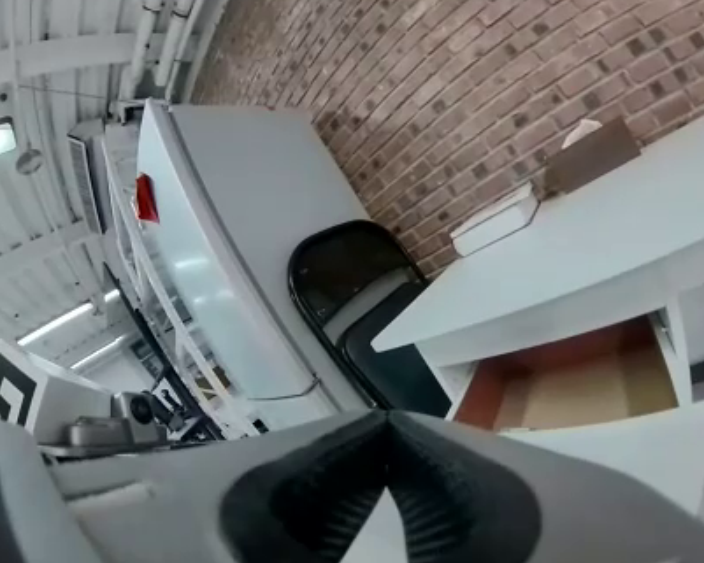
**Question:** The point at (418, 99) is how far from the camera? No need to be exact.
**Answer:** Depth: 29 inches.

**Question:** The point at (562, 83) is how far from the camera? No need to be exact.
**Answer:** Depth: 18 inches.

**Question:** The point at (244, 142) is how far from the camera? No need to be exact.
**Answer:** Depth: 28 inches.

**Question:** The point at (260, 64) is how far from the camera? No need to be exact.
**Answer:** Depth: 42 inches.

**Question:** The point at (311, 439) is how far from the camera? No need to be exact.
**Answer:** Depth: 3 inches.

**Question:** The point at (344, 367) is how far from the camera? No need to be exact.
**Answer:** Depth: 23 inches.

